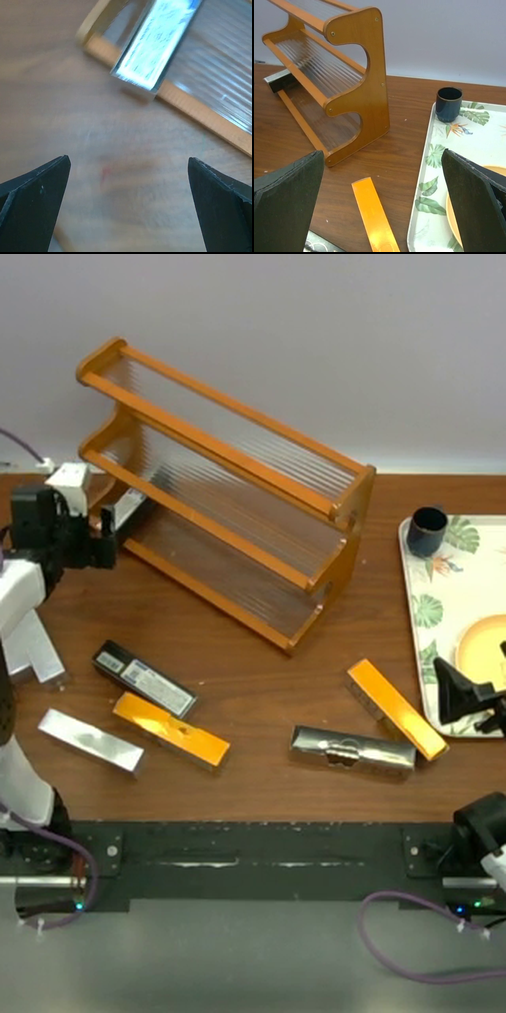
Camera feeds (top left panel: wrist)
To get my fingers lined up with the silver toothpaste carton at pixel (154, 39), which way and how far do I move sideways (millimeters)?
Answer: Close to 24mm right.
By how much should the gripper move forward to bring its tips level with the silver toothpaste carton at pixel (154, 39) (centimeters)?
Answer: Roughly 11.2cm ahead of the tips.
